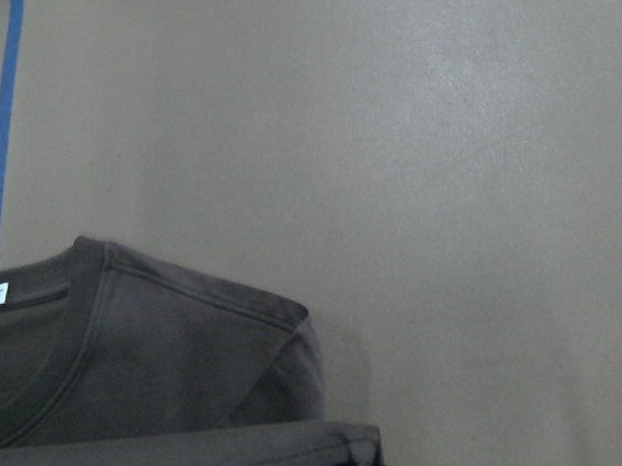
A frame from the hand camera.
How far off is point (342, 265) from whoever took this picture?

10.7 in

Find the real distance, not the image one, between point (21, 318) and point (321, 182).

7.3 in

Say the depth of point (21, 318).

11.4 in

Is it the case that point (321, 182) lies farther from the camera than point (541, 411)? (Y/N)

Y

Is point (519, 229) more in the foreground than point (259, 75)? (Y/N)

Y

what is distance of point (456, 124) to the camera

11.1 in

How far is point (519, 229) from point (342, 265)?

3.7 in

